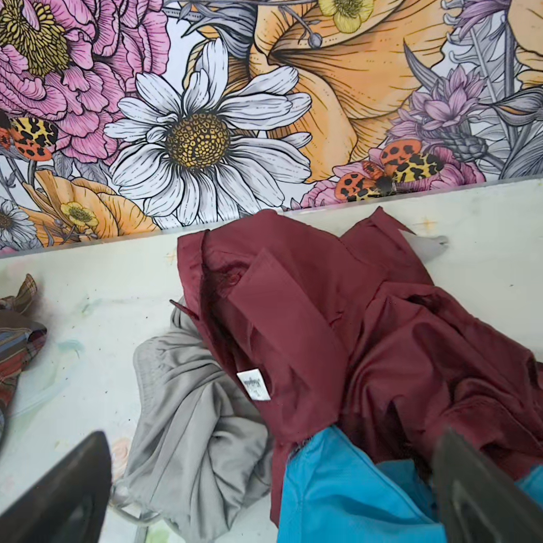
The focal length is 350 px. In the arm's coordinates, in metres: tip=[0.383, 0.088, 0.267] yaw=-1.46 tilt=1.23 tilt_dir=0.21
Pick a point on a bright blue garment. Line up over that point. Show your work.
Bright blue garment: at (344, 497)
Spot straight below the gripper: (336, 524)
Offset right in the picture ≈ 0.006 m
Offset up in the picture ≈ 0.013 m
Picture right, in the arm's axes = (cos(yaw), sin(yaw)) = (cos(-1.46), sin(-1.46)) = (0.111, -0.994)
Picture up, in the arm's axes = (-sin(yaw), cos(yaw)) = (0.994, 0.111)
Move = offset right × picture right + offset up × picture up = 0.006 × (0.111, -0.994) + 0.013 × (0.994, 0.111) = (0.014, -0.005) m
New position = tip + move = (0.383, 0.088) + (0.014, -0.005) = (0.397, 0.083) m
Length of the move = √(0.014² + (-0.005)²) = 0.015 m
Already lined up (within 0.02 m)? 0.015 < 0.02, so yes
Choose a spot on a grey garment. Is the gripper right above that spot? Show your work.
Grey garment: at (193, 423)
Spot straight below the gripper: (336, 524)
Offset right in the picture ≈ -0.123 m
Offset up in the picture ≈ 0.078 m
Picture right, in the arm's axes = (cos(yaw), sin(yaw)) = (cos(-1.46), sin(-1.46)) = (0.111, -0.994)
Picture up, in the arm's axes = (-sin(yaw), cos(yaw)) = (0.994, 0.111)
Move = offset right × picture right + offset up × picture up = -0.123 × (0.111, -0.994) + 0.078 × (0.994, 0.111) = (0.064, 0.131) m
New position = tip + move = (0.383, 0.088) + (0.064, 0.131) = (0.447, 0.219) m
Length of the move = √(0.064² + 0.131²) = 0.146 m
Lined up (within 0.02 m)? 0.146 ≥ 0.02, so no
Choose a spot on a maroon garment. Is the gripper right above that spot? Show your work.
Maroon garment: at (349, 330)
Spot straight below the gripper: (336, 524)
Offset right in the picture ≈ 0.024 m
Offset up in the picture ≈ 0.126 m
Picture right, in the arm's axes = (cos(yaw), sin(yaw)) = (cos(-1.46), sin(-1.46)) = (0.111, -0.994)
Picture up, in the arm's axes = (-sin(yaw), cos(yaw)) = (0.994, 0.111)
Move = offset right × picture right + offset up × picture up = 0.024 × (0.111, -0.994) + 0.126 × (0.994, 0.111) = (0.128, -0.010) m
New position = tip + move = (0.383, 0.088) + (0.128, -0.010) = (0.511, 0.078) m
Length of the move = √(0.128² + (-0.010)²) = 0.128 m
Lined up (within 0.02 m)? 0.128 ≥ 0.02, so no
